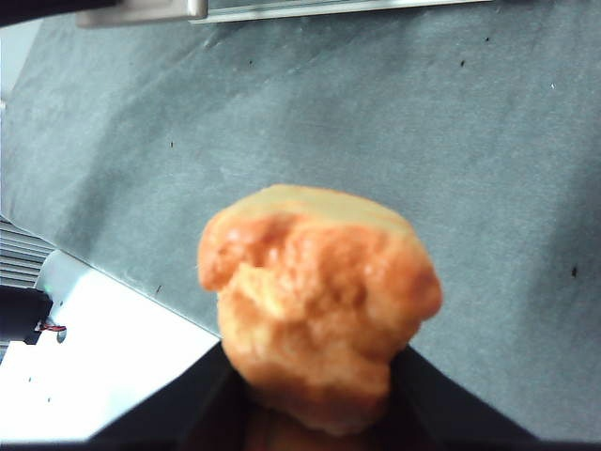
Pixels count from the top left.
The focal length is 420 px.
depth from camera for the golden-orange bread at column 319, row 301 7.7 centimetres
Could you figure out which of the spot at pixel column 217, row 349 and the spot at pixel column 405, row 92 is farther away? The spot at pixel column 405, row 92
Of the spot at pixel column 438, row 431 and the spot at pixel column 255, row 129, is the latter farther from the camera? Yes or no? Yes
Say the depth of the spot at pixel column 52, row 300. 51.2 centimetres
